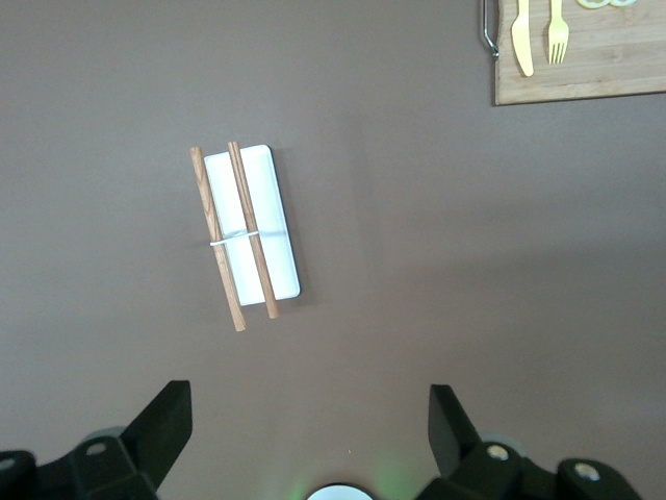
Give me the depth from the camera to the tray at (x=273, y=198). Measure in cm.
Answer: 62.1 centimeters
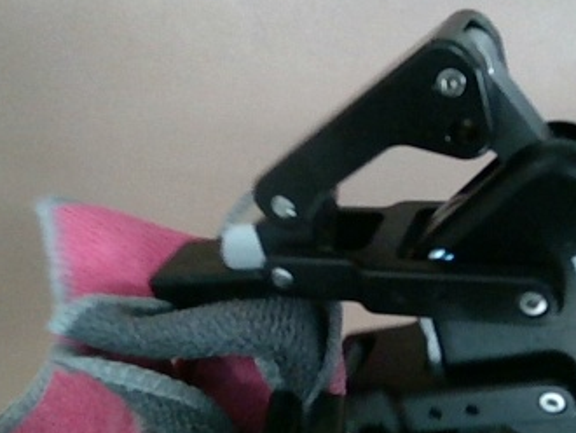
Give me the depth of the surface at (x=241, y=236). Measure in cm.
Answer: 15.2 centimeters
